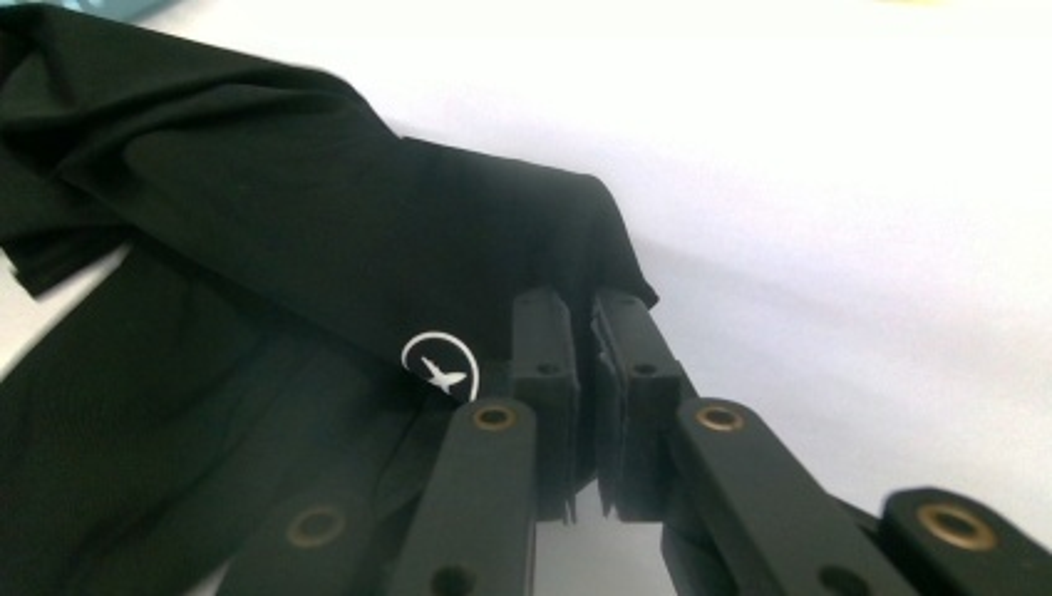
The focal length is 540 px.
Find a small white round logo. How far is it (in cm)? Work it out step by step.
Pixel: (435, 353)
Opposite edges: (434, 382), (459, 340)
Size in pixels = sqrt((459 - 434)^2 + (382 - 340)^2) = 49 px
Physical size ≈ 1.3 cm
Depth = focal length * physical size / size in pixels = 540 * 1.3 / 49 = 14.3 cm
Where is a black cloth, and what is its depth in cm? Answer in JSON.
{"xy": [333, 239], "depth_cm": 17.2}
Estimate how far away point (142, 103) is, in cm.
21.1
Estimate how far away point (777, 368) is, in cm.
16.3
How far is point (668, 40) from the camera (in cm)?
27.5
